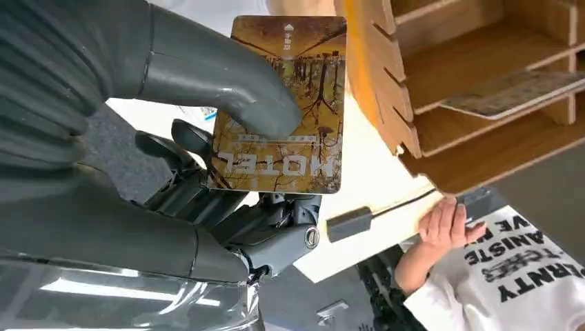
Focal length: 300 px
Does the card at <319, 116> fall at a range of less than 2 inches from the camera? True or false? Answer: False.
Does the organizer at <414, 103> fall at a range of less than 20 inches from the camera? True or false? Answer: True.
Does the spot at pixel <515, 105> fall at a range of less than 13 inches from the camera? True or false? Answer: True.
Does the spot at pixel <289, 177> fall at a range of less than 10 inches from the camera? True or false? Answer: True.
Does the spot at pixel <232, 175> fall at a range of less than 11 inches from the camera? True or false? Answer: True.
